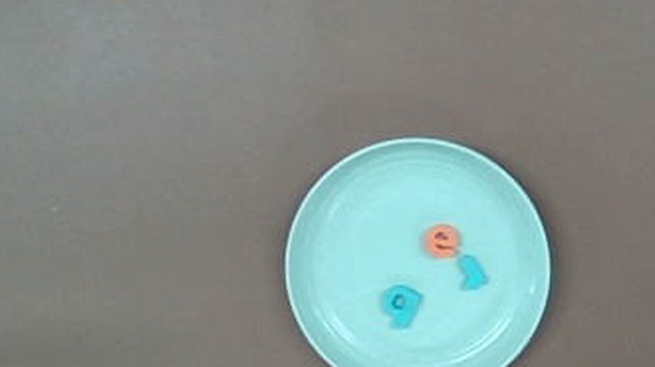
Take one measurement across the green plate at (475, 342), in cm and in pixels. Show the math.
Actual size ≈ 19.9 cm
Edge pixels: (284, 269), (550, 269)
Size in pixels = 550 - 284 = 266 px
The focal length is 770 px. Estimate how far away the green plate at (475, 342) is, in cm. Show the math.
Distance = focal length · actual size / size in pixels = 770 · 19.9 / 266 = 57.6 cm
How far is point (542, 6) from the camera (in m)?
0.559
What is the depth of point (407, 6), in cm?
56.4
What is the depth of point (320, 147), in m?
0.586
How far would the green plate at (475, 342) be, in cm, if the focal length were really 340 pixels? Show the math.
Distance = focal length · actual size / size in pixels = 340 · 19.9 / 266 = 25.4 cm
